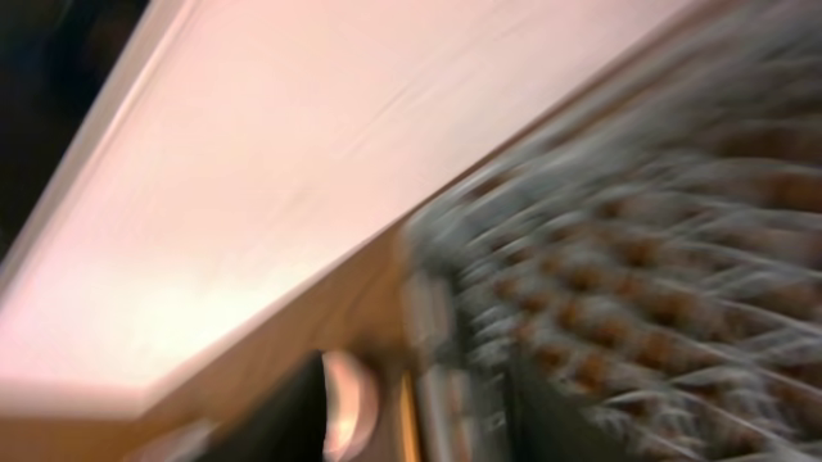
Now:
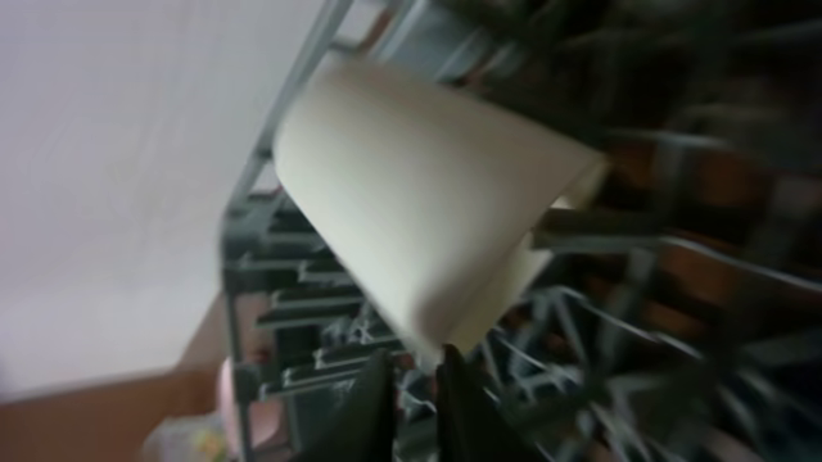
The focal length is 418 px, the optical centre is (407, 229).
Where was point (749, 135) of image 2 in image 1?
out of view
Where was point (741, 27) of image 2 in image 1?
out of view
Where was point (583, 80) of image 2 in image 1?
[821, 141]
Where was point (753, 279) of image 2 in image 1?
out of view
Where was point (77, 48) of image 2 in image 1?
[387, 43]
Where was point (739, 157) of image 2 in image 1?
out of view
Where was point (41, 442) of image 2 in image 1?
out of view
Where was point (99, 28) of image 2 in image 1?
[414, 34]
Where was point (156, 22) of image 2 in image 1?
[451, 43]
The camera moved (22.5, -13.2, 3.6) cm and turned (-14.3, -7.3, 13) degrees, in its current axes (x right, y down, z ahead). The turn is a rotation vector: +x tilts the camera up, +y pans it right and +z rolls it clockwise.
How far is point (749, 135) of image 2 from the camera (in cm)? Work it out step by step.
In image 1: out of view, so can't triangulate
Estimated depth ≈ 14.4 cm
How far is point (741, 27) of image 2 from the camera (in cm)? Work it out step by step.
In image 1: out of view, so can't triangulate
Estimated depth ≈ 14.6 cm
